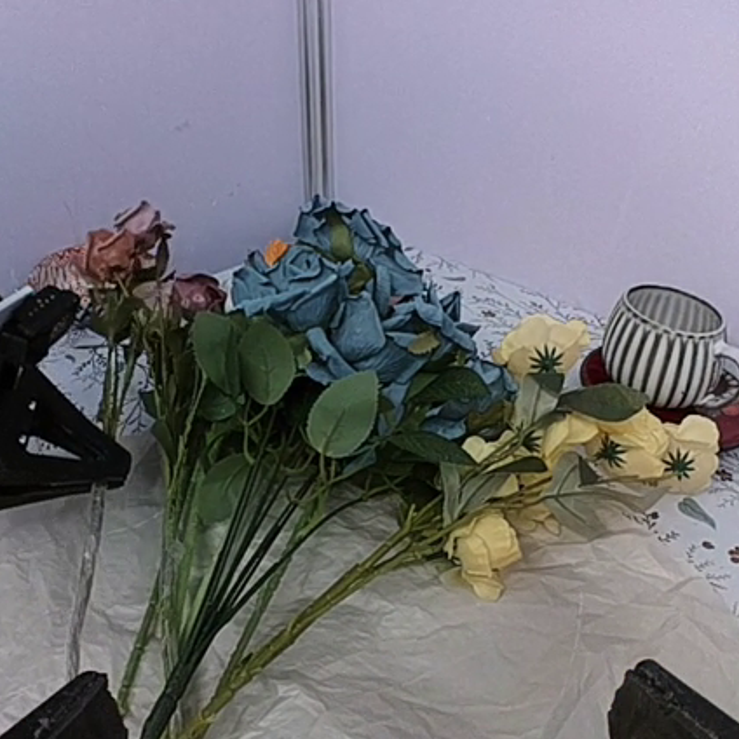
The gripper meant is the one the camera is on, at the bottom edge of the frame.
With the gripper as reference, the paper @ [433, 705] sits to the right.
Measured along the approach axis, the fingertips are short of the mug @ [664, 347] by 30.8 cm.
In the pointing direction, the distance still to close between the jaws and the paper @ [433, 705] is 10.5 cm.
I need to move sideways to line up with the mug @ [664, 347], and the move is 22.0 cm to the right.
